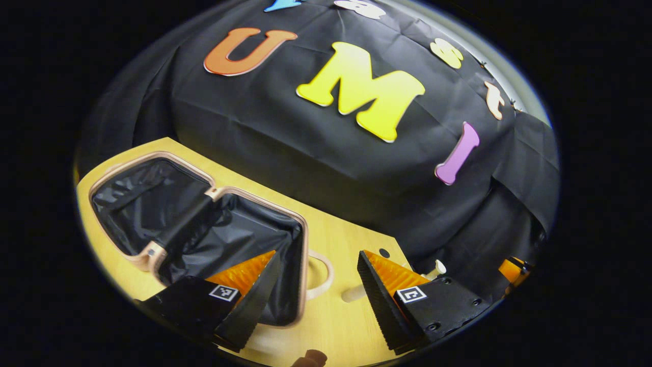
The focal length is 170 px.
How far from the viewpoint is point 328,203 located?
53.5 cm

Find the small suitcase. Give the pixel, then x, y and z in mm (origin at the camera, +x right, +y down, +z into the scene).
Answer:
(204,214), at (-225, 61, 234)

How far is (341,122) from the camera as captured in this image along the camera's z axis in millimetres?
413

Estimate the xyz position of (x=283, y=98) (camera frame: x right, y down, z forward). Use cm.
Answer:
(-11.3, -27.1, 37.2)

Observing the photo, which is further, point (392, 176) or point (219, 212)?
point (392, 176)

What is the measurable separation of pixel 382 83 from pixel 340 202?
457 mm

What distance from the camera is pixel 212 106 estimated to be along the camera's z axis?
35.0 cm

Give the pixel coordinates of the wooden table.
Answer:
[336, 326]

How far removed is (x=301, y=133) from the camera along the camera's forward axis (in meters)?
0.419

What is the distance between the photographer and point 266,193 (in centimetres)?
47.1

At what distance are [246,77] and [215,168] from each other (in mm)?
331

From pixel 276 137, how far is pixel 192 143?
0.316m

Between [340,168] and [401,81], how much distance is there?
1.248 ft

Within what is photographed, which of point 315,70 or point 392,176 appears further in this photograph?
point 392,176

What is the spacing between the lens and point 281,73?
33.7 centimetres

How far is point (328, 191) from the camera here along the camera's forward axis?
1.681 ft

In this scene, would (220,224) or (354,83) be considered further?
(354,83)

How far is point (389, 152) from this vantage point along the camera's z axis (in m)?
0.461

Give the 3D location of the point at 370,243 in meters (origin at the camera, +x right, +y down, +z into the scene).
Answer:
(0.156, 0.229, 0.515)
